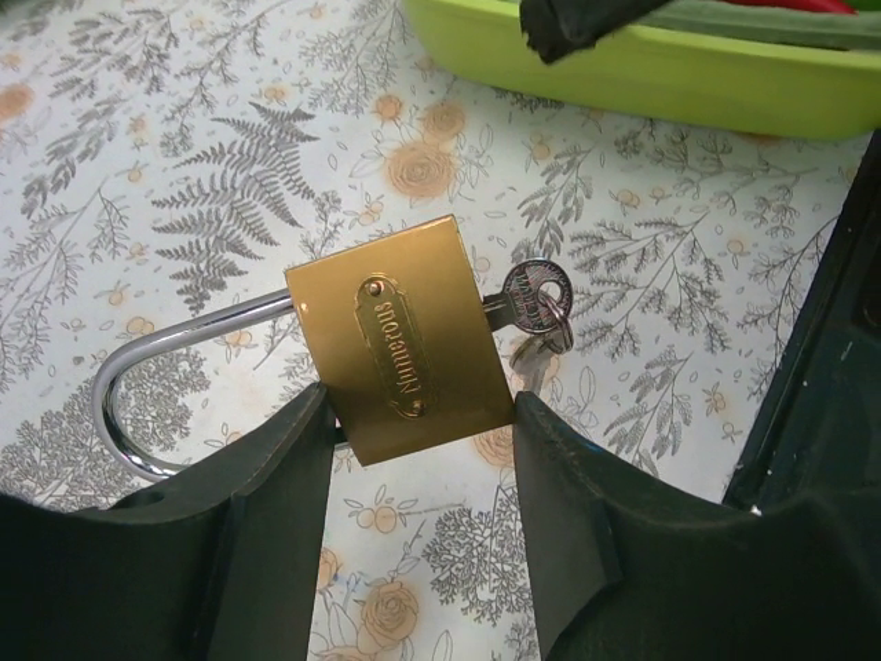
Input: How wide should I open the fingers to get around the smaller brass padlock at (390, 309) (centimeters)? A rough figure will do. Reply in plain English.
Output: That'd be about 4 cm.
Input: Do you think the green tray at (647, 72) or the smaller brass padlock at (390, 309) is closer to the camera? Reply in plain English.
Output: The smaller brass padlock is nearer the lens.
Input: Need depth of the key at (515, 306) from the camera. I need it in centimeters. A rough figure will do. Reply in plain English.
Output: Close to 14 cm.
